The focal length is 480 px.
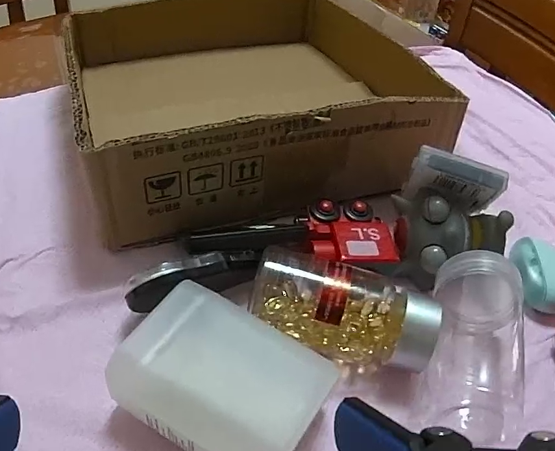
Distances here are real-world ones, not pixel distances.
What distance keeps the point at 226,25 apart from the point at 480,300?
35.3 cm

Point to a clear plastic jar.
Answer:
(480, 331)

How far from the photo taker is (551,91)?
0.567 meters

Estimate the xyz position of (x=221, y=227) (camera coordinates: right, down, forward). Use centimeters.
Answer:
(-3.4, 0.1, 28.9)

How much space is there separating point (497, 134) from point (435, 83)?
0.136 meters

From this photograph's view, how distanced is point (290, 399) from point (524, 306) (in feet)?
0.620

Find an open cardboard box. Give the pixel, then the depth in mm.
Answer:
[288,162], 275 mm

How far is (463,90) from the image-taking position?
1.592 feet

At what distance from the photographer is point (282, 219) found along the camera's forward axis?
1.004 feet

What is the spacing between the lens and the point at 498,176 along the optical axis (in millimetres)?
250

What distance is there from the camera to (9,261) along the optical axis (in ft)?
0.833

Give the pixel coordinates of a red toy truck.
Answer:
(353,237)

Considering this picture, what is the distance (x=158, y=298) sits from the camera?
223mm

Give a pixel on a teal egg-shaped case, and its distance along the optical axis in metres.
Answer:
(544,272), 0.277 metres

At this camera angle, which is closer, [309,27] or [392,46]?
[392,46]

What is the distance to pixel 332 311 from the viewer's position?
212 millimetres

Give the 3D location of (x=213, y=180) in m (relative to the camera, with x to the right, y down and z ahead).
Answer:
(-0.034, -0.025, 0.263)

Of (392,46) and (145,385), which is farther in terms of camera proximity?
(392,46)

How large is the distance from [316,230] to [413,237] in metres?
0.056

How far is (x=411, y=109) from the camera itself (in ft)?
0.934

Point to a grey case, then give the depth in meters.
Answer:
(460, 175), 0.255 meters

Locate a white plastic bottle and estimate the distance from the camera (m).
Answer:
(217, 389), 0.177 m
